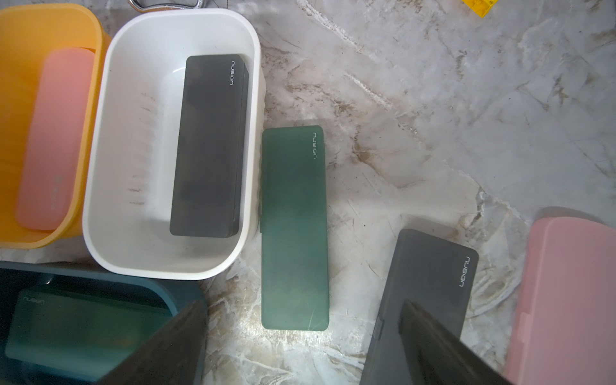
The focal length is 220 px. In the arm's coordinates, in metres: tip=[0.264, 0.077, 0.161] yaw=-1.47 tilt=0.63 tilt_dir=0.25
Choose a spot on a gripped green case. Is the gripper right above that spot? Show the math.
Gripped green case: at (76, 326)
Spot straight below the gripper: (318, 265)
Offset right in the picture ≈ -0.258 m
Offset up in the picture ≈ -0.062 m
Picture right, in the arm's axes = (cos(yaw), sin(yaw)) = (cos(-1.47), sin(-1.47)) = (0.101, -0.995)
Picture up, in the arm's axes = (-sin(yaw), cos(yaw)) = (0.995, 0.101)
Move = offset right · picture right + offset up · picture up = -0.258 · (0.101, -0.995) + (-0.062) · (0.995, 0.101) = (-0.088, 0.250) m
Goal = tip + move = (0.264, 0.077) + (-0.088, 0.250) = (0.176, 0.327) m
Distance to move = √((-0.088)² + 0.250²) = 0.265 m
Lined up (within 0.02 m)? 0.265 ≥ 0.02, so no
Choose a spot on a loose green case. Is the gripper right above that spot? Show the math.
Loose green case: at (292, 230)
Spot straight below the gripper: (318, 265)
Offset right in the picture ≈ -0.026 m
Offset up in the picture ≈ 0.034 m
Picture right, in the arm's axes = (cos(yaw), sin(yaw)) = (cos(-1.47), sin(-1.47)) = (0.101, -0.995)
Picture up, in the arm's axes = (-sin(yaw), cos(yaw)) = (0.995, 0.101)
Move = offset right · picture right + offset up · picture up = -0.026 · (0.101, -0.995) + 0.034 · (0.995, 0.101) = (0.031, 0.029) m
Goal = tip + move = (0.264, 0.077) + (0.031, 0.029) = (0.295, 0.106) m
Distance to move = √(0.031² + 0.029²) = 0.042 m
Lined up (within 0.02 m)? 0.042 ≥ 0.02, so no
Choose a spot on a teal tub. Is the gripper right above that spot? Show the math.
Teal tub: at (100, 271)
Spot straight below the gripper: (318, 265)
Offset right in the picture ≈ -0.198 m
Offset up in the picture ≈ -0.003 m
Picture right, in the arm's axes = (cos(yaw), sin(yaw)) = (cos(-1.47), sin(-1.47)) = (0.101, -0.995)
Picture up, in the arm's axes = (-sin(yaw), cos(yaw)) = (0.995, 0.101)
Move = offset right · picture right + offset up · picture up = -0.198 · (0.101, -0.995) + (-0.003) · (0.995, 0.101) = (-0.023, 0.197) m
Goal = tip + move = (0.264, 0.077) + (-0.023, 0.197) = (0.241, 0.274) m
Distance to move = √((-0.023)² + 0.197²) = 0.198 m
Lined up (within 0.02 m)? 0.198 ≥ 0.02, so no
